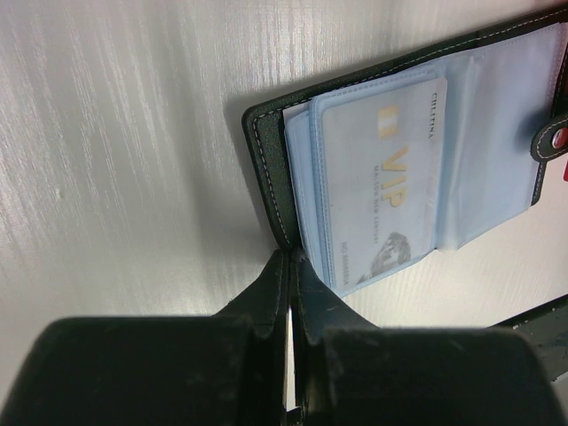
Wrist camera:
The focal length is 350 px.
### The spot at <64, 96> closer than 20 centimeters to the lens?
Yes.

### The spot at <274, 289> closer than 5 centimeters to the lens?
No.

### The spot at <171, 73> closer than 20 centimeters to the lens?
Yes.

